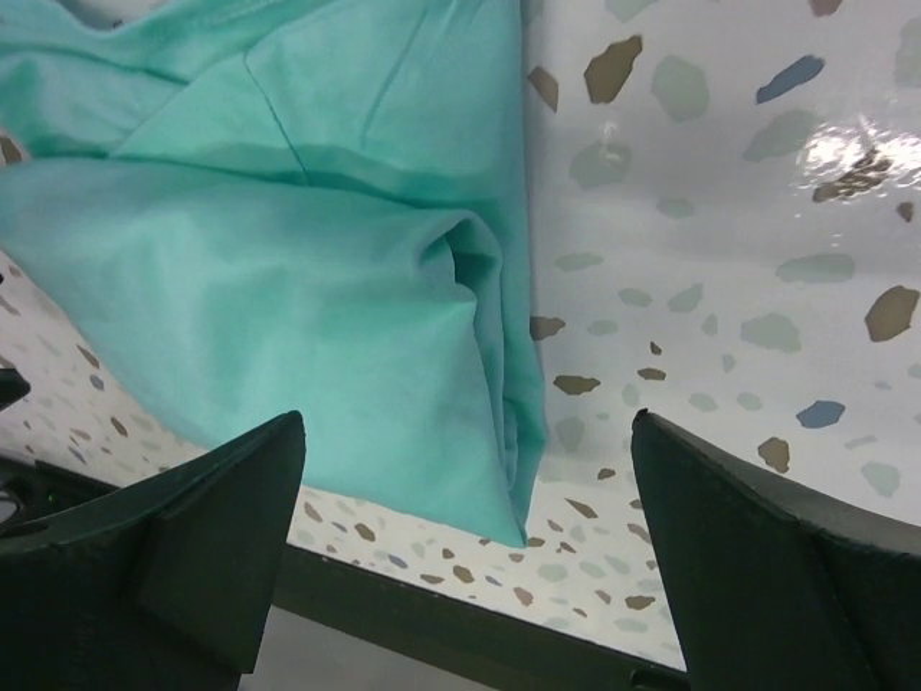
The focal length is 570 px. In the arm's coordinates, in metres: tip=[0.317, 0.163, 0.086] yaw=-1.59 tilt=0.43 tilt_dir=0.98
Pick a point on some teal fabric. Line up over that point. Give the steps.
Teal fabric: at (266, 208)
Where the gripper would land: (548, 279)
Gap right in the picture ~ -0.088 m
Gap up in the picture ~ 0.030 m
Picture right, in the arm's axes = (cos(yaw), sin(yaw)) = (cos(-1.59), sin(-1.59)) = (-0.019, -1.000)
Picture up, in the arm's axes = (-sin(yaw), cos(yaw)) = (1.000, -0.019)
Move = gap right * picture right + gap up * picture up = -0.088 * (-0.019, -1.000) + 0.030 * (1.000, -0.019) = (0.032, 0.087) m
New position = tip + move = (0.317, 0.163) + (0.032, 0.087) = (0.349, 0.250) m
Distance to move = sqrt(0.032**2 + 0.087**2) = 0.093 m
Lined up before moving (within 0.02 m)? 0.093 >= 0.02, so no
